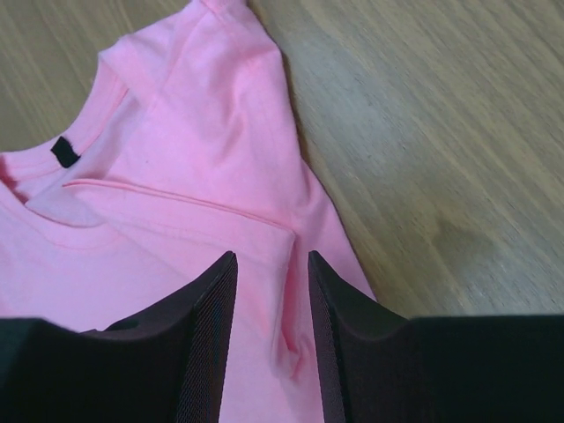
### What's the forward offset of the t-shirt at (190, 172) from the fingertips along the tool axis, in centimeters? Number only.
7.6

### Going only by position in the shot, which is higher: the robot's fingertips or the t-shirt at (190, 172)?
the t-shirt at (190, 172)

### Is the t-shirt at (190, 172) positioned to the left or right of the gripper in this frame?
left

